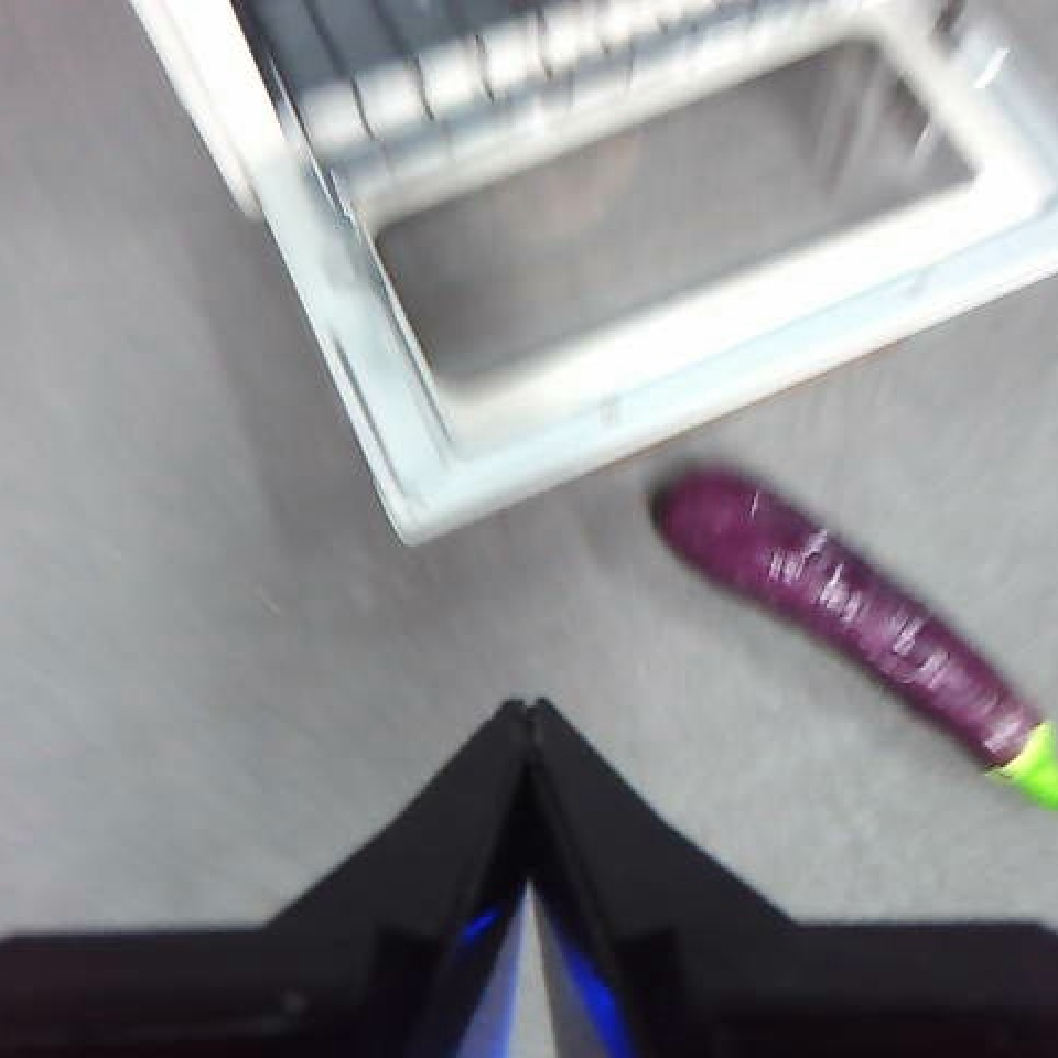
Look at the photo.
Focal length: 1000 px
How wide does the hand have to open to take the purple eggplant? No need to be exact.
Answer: 3 cm.
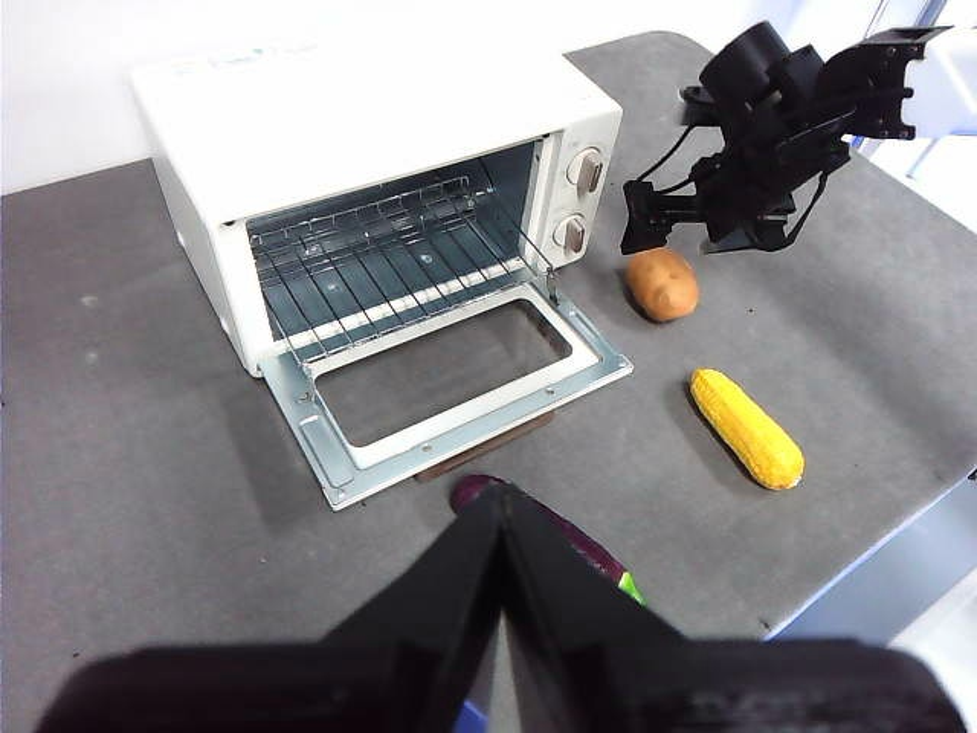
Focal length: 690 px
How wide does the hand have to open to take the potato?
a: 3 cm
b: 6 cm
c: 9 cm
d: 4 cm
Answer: b: 6 cm
